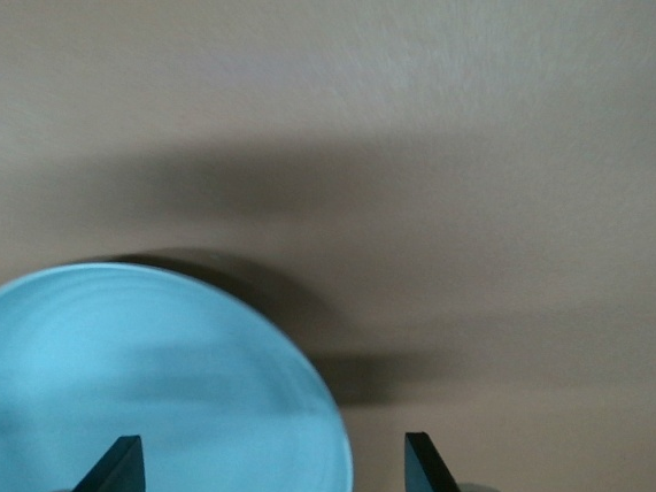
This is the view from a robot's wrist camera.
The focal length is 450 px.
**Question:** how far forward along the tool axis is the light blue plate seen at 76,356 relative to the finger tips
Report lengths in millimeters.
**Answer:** 59 mm from the fingertips.

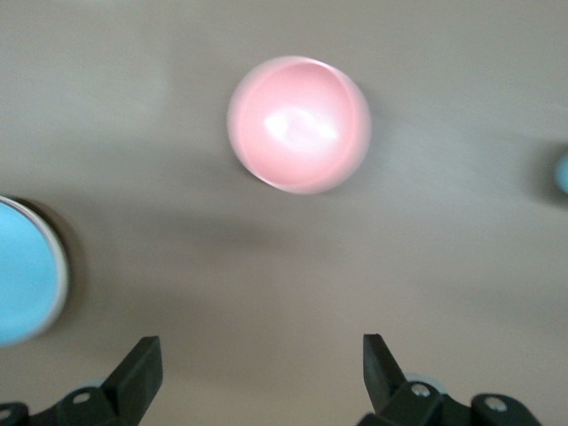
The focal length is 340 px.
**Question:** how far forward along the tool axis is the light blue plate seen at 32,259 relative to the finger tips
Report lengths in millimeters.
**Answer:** 287 mm from the fingertips.

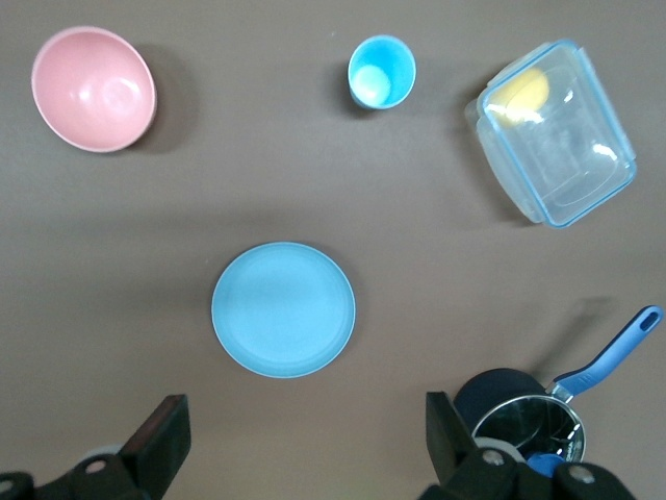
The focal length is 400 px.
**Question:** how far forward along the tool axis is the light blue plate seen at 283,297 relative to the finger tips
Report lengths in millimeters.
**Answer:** 415 mm from the fingertips.

